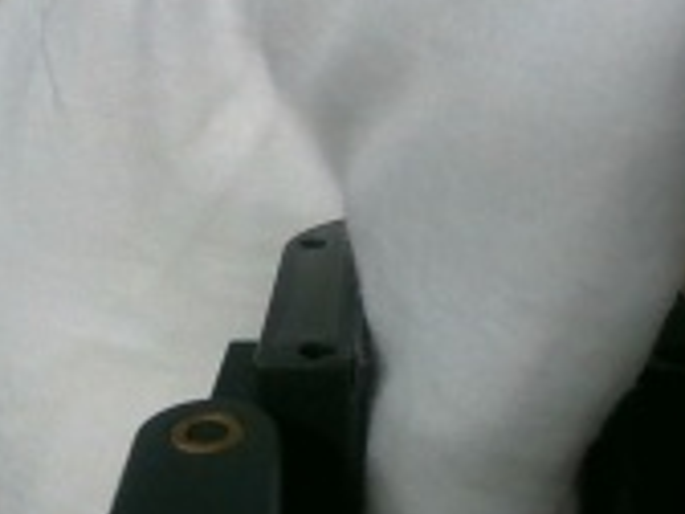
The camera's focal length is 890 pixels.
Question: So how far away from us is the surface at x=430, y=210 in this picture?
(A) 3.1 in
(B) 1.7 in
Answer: A

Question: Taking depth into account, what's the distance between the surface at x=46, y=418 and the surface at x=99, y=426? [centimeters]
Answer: 1.0 cm

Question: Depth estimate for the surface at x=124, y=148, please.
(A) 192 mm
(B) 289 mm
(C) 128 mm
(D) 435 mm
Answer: C

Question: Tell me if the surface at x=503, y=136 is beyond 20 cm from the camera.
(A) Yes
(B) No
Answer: B

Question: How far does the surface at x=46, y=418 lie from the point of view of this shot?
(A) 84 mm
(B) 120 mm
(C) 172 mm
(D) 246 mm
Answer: B

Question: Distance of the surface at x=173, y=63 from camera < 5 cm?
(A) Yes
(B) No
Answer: B

